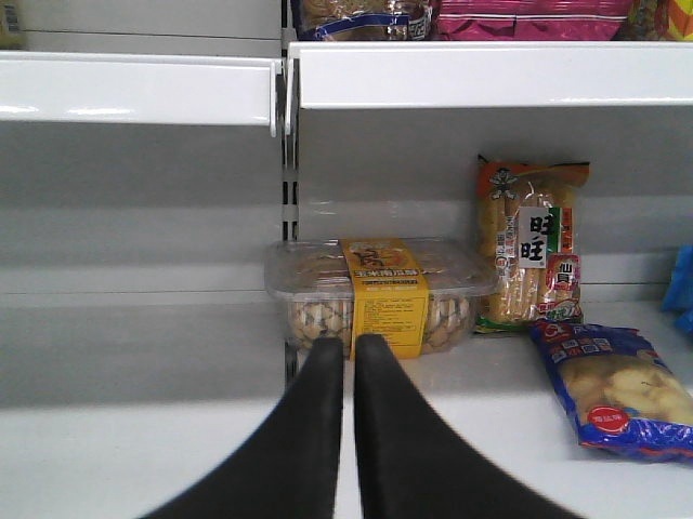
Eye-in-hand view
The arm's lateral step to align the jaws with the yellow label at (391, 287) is 0.046 metres right.
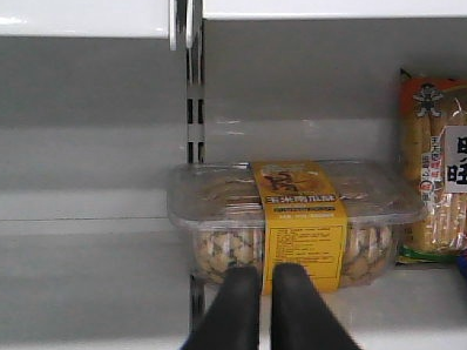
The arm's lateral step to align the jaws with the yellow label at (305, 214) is 0.041 metres right.
